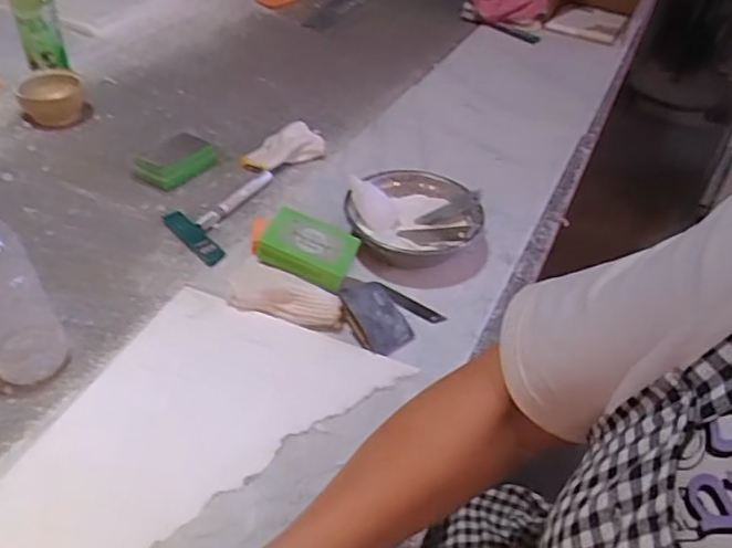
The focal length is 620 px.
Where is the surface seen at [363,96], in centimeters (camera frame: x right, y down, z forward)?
(-0.5, -30.7, 107.0)

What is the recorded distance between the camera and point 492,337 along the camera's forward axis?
666 mm

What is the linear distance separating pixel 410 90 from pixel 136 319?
2.183 ft

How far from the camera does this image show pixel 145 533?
18.48 inches

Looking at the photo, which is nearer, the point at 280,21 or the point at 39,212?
the point at 39,212

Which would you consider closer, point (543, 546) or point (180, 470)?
point (543, 546)

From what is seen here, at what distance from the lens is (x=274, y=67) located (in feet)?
3.771

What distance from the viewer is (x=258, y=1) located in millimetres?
1377

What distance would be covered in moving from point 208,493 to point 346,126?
2.149 ft

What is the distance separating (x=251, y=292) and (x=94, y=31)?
2.628ft

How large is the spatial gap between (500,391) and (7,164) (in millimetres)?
764

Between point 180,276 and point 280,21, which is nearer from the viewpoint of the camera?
point 180,276

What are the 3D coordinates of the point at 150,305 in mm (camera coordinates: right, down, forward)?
(-232, 34, 669)

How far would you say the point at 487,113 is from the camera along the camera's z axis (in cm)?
104.9

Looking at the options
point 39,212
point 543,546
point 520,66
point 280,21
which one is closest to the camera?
point 543,546

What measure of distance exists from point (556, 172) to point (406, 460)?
0.660 m

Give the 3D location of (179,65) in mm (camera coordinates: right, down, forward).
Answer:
(-333, -372, 1106)

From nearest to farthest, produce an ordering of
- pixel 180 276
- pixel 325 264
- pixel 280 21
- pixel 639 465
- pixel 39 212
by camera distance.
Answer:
pixel 639 465 → pixel 325 264 → pixel 180 276 → pixel 39 212 → pixel 280 21

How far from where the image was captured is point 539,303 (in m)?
0.387

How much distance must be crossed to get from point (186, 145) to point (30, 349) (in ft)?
1.245

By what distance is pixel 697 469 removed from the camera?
0.773ft

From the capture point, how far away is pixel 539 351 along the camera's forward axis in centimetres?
35.3

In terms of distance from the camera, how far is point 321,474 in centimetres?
51.5
